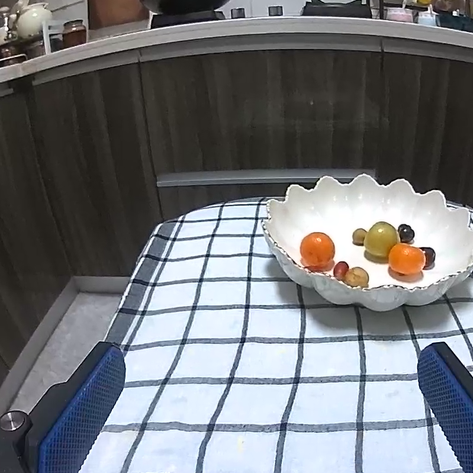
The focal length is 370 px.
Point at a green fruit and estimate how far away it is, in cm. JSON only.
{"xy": [382, 238], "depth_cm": 44.6}
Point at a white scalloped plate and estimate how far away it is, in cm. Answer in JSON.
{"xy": [335, 209], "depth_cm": 54.7}
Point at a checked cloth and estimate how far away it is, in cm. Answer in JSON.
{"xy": [270, 457], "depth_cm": 24.7}
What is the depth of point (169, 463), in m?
0.241
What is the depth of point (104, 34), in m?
1.155
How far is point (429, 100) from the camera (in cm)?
79.7
